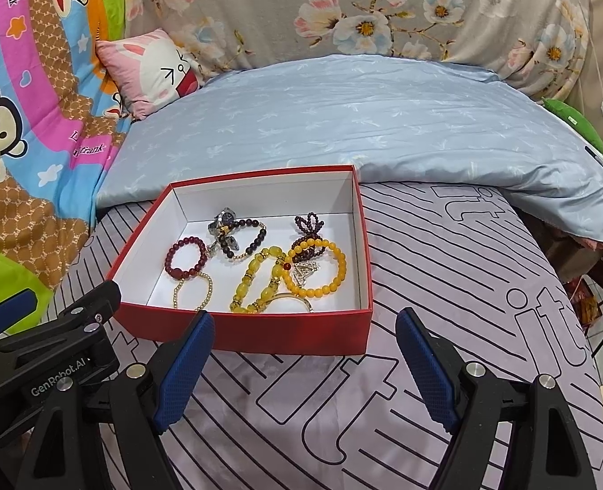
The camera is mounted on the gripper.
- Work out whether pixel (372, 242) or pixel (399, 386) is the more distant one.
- pixel (372, 242)
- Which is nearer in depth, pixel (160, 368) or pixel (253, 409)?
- pixel (160, 368)
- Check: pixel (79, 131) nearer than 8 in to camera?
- no
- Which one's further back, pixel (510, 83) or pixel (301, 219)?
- pixel (510, 83)
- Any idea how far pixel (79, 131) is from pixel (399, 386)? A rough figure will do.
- 30 in
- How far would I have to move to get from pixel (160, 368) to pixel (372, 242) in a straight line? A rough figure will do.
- 10 in
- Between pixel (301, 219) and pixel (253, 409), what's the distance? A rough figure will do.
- 8 in
